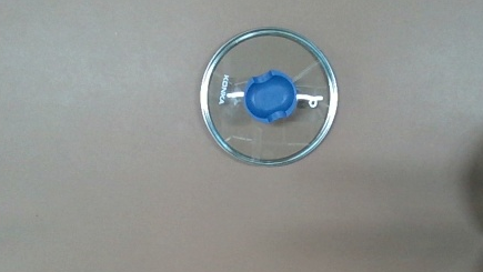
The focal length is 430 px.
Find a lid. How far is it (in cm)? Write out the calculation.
Position in the image: (270, 89)
Opposite edges: (269, 28), (269, 164)
Apparent span = 164 - 28 = 136 px
Physical span: about 17.2 cm
Depth = focal length * physical span / apparent span = 430 * 17.2 / 136 = 54.4 cm
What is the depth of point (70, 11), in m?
0.527
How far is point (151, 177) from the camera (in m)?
0.566
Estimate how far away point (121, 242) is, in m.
0.580
